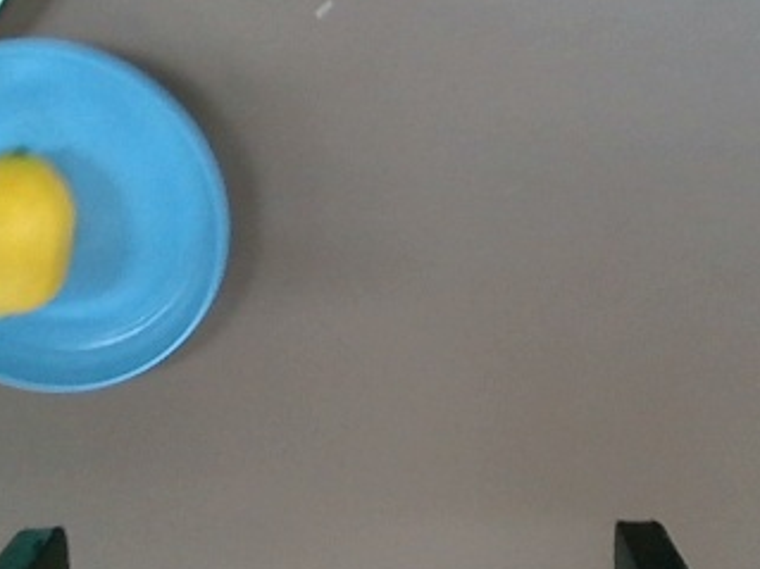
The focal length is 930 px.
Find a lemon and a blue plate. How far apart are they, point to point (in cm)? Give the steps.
Lemon: at (13, 234), depth ≈ 46.6 cm
Blue plate: at (148, 141), depth ≈ 50.3 cm
Gap across the image ≈ 7.7 cm
Depth gap = 50.3 - 46.6 = 3.7 cm
Total distance = sqrt(gap across the image^2 + depth gap^2) = sqrt(7.7^2 + 3.7^2) = 8.5 cm
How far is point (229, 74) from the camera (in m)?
0.506
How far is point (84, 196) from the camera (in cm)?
51.5
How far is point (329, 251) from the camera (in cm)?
53.3
